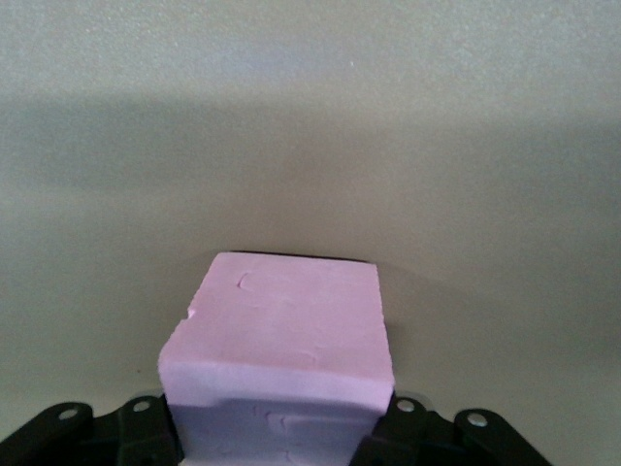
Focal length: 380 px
Of the two, the surface at (213, 280) and the surface at (12, 284), which one is farther back? Use a full sentence. Between the surface at (213, 280) and the surface at (12, 284), the one lying at greater depth is the surface at (12, 284).
between the surface at (349, 69) and the surface at (140, 306) which is further from camera
Use a full sentence. Of the surface at (349, 69) and the surface at (140, 306), the camera is farther from the surface at (140, 306).
Depth ordering question: the surface at (158, 124) in front of the surface at (57, 392) relative to the camera? (yes/no) yes
